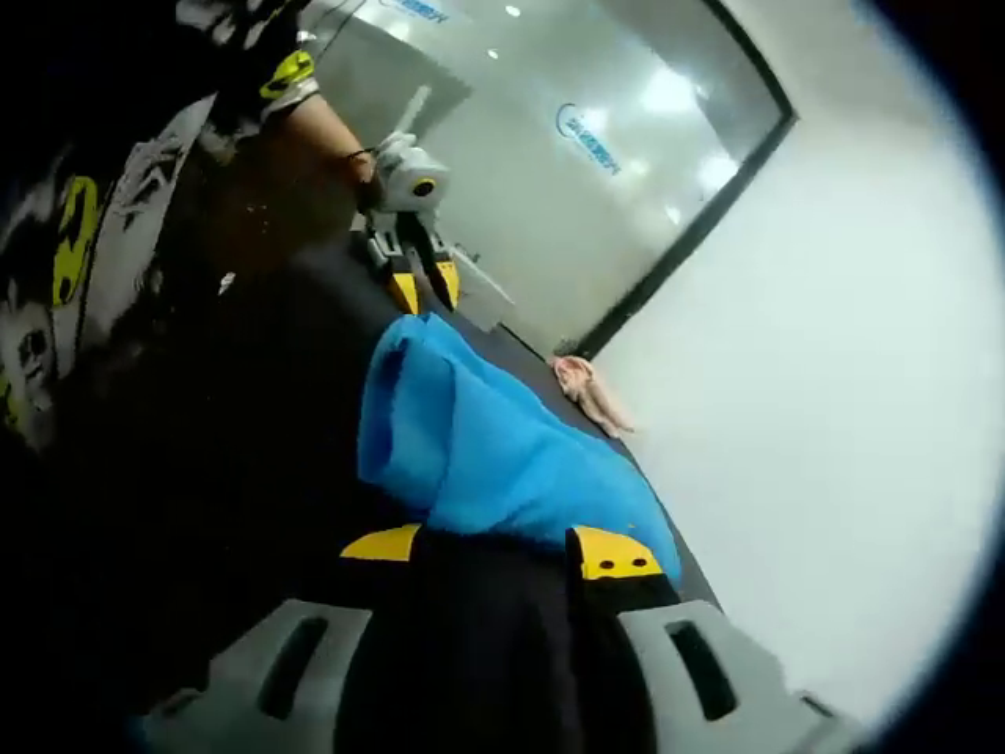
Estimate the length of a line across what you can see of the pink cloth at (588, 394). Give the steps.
Physical span ≈ 20.7 cm
Opposite edges: (562, 356), (617, 437)
Apparent span = √((617 - 562)² + (437 - 356)²) = 98 px
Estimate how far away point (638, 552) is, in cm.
8.1
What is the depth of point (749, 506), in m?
0.423
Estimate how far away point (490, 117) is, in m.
0.649
